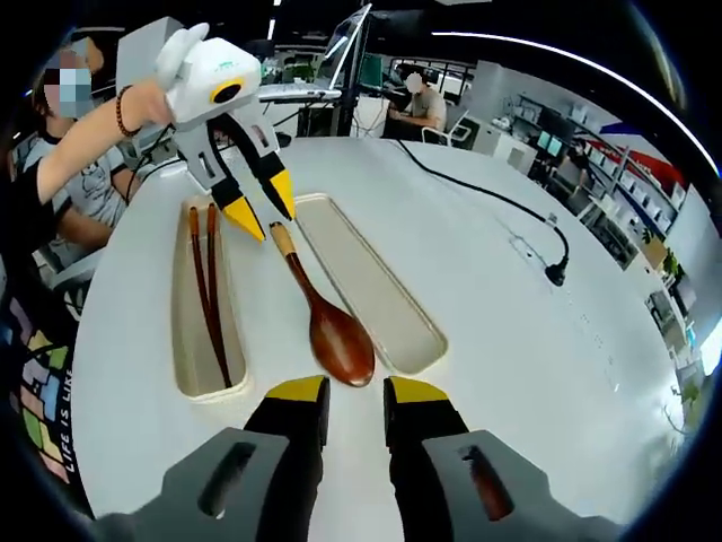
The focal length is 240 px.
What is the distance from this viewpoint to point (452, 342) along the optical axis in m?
0.18

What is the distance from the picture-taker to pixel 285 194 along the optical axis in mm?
214

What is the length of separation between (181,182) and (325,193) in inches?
10.29

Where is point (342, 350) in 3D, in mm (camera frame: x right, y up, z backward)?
(-10, -54, -153)

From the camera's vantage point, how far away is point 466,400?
0.474ft

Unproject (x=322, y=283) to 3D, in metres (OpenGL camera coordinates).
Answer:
(-0.031, -0.012, -0.203)

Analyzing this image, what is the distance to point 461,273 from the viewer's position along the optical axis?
24.1 centimetres

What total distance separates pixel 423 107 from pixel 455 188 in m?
1.87

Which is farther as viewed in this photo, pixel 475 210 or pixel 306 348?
pixel 475 210

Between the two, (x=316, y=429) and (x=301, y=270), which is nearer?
(x=316, y=429)

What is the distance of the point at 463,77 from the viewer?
3511mm

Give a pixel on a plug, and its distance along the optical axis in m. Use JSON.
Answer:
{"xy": [553, 271], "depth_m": 0.261}

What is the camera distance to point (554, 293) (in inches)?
9.77

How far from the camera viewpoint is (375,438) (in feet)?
0.40

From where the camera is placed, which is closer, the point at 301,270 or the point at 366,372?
the point at 366,372

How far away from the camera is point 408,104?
5.752ft

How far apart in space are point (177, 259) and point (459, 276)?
29.0 centimetres

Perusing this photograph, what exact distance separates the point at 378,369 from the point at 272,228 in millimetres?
174

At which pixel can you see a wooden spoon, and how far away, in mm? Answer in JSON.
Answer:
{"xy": [327, 322], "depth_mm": 166}

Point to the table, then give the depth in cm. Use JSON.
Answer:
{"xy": [474, 260], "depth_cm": 26.2}
